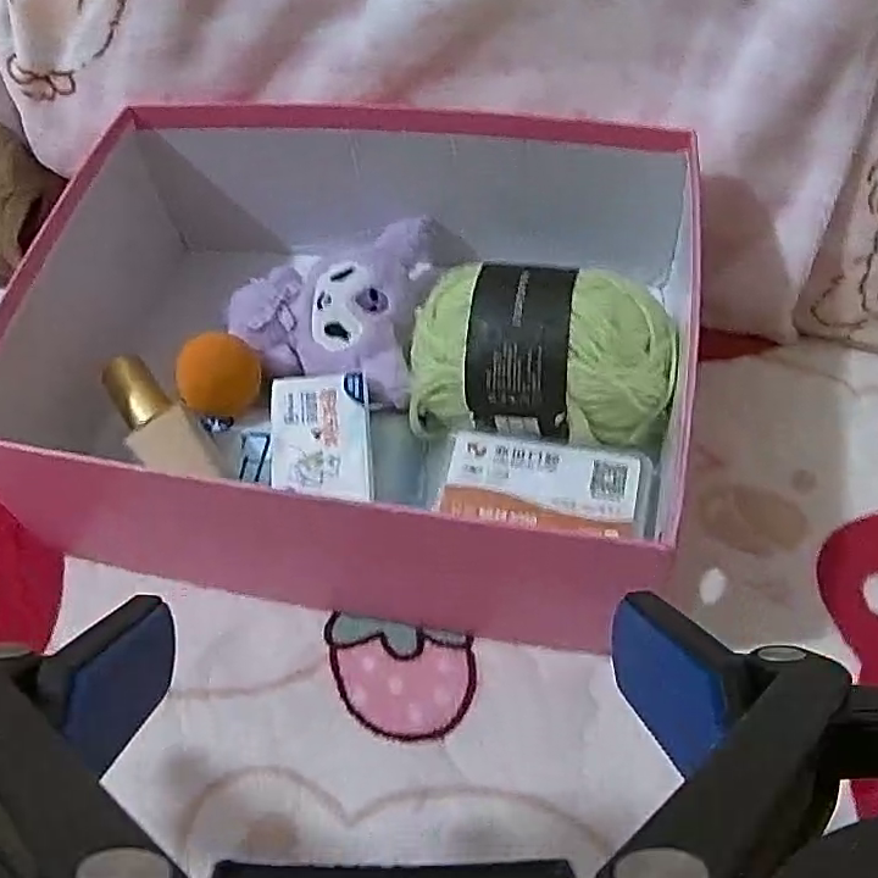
**Question:** If a cloth is pulled across the picture starting from the right edge, which gets covered first: the purple plush toy or the gold-capped bottle at pixel (159, 422)?
[A] the purple plush toy
[B] the gold-capped bottle
**Answer:** A

**Question:** If the photo were cut along a vertical line running between the green yarn ball at pixel (543, 349) and the orange ball at pixel (220, 373), which piece would hold the green yarn ball at pixel (543, 349), the left or right one?
[A] left
[B] right
**Answer:** B

**Question:** Turn the picture a quarter turn counterclockwise: would the orange-and-white packet at pixel (549, 495) be below or above the gold-capped bottle at pixel (159, 422)?
[A] above
[B] below
**Answer:** A

**Question:** If you extend the line from the orange ball at pixel (220, 373) through the orange-and-white packet at pixel (549, 495) beyond the orange-and-white packet at pixel (549, 495), does it keep heading right or left horizontally?
[A] left
[B] right
**Answer:** B

